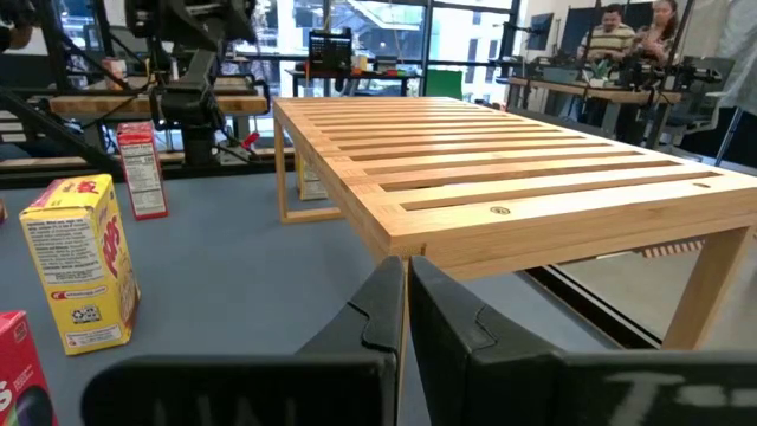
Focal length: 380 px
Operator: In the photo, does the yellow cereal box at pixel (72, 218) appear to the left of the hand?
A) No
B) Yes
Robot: B
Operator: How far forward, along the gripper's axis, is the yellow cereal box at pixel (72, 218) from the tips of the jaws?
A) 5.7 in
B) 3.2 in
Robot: A
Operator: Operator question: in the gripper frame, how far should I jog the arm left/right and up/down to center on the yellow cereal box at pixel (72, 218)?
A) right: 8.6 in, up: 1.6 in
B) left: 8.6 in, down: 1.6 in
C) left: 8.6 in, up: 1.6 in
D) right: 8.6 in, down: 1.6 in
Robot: B
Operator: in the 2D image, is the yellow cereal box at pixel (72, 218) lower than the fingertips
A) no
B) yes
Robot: A
